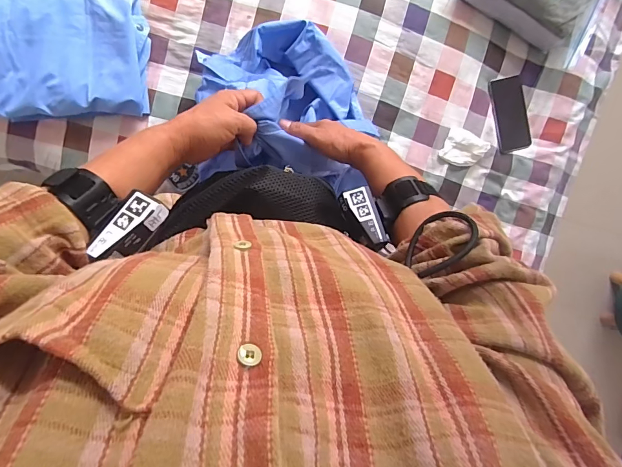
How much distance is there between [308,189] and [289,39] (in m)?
0.421

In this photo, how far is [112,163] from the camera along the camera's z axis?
0.332m

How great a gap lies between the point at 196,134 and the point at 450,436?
13.05 inches

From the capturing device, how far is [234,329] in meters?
0.191

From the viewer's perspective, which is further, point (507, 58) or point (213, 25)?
point (507, 58)

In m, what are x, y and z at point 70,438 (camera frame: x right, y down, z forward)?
(-0.092, 0.077, 0.152)

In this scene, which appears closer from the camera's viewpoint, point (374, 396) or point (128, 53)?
point (374, 396)

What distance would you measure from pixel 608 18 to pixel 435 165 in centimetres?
46.8

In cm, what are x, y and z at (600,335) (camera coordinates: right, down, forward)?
(114.9, 39.9, 156.9)

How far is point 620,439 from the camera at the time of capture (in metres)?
1.576

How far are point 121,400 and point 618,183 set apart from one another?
1.971m

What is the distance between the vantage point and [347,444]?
0.588 ft

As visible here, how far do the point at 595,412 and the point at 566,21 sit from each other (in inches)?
29.33

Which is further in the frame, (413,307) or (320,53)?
(320,53)

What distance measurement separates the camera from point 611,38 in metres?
0.802

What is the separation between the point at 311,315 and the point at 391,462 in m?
0.078

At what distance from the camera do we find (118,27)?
640mm

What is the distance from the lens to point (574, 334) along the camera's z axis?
171.2cm

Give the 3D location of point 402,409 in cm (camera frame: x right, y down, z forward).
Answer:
(4.2, 8.1, 18.7)

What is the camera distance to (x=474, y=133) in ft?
2.609

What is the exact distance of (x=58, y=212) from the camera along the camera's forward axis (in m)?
0.288

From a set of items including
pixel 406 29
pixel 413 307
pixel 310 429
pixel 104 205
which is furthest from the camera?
pixel 406 29

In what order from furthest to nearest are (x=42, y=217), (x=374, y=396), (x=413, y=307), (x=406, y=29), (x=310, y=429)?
(x=406, y=29), (x=42, y=217), (x=413, y=307), (x=374, y=396), (x=310, y=429)
